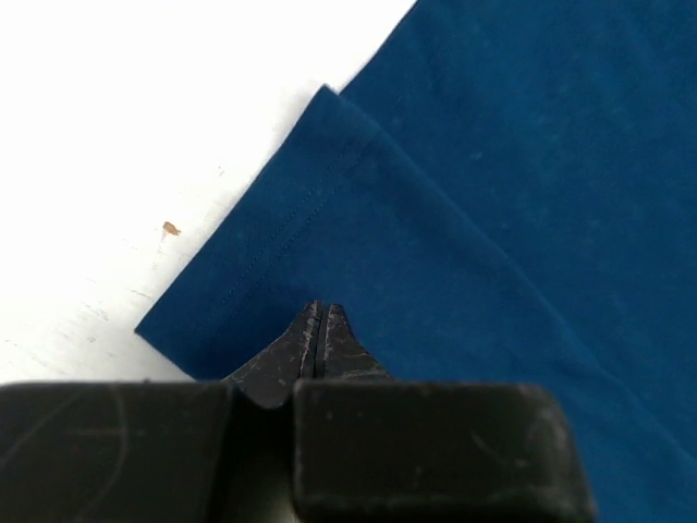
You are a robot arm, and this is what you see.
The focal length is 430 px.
In camera coordinates, pixel (328, 166) has a depth of 16.6 centimeters.
Of the two, pixel (207, 469) and pixel (498, 311), the one nearest the camera is pixel (207, 469).
Pixel (39, 365) lies at roughly 16.8 centimeters from the camera.
The depth of pixel (411, 59) is 16.5 centimeters.
